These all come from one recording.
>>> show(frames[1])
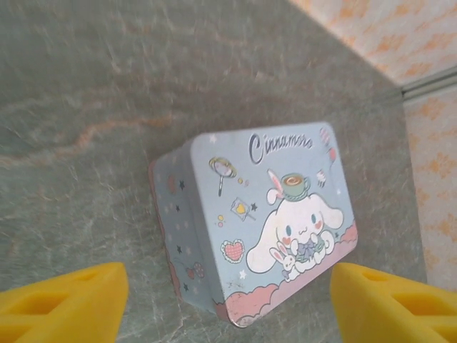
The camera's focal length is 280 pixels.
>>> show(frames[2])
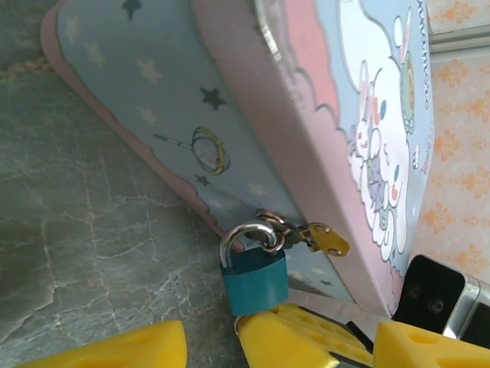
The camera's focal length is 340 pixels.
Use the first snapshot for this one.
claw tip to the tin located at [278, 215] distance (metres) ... 0.127
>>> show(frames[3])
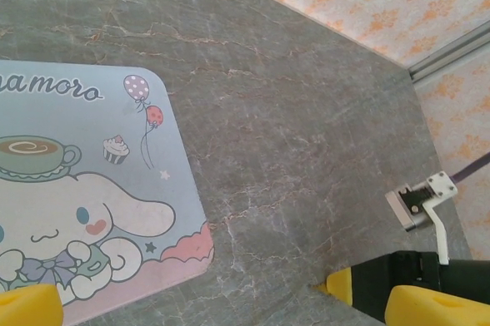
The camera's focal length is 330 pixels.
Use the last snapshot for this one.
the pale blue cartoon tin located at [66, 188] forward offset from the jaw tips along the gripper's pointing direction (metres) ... 0.066
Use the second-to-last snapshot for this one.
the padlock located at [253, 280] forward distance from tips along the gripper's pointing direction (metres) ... 0.031
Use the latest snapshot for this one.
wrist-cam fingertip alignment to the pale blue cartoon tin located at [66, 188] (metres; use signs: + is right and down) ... [-0.074, -0.001]
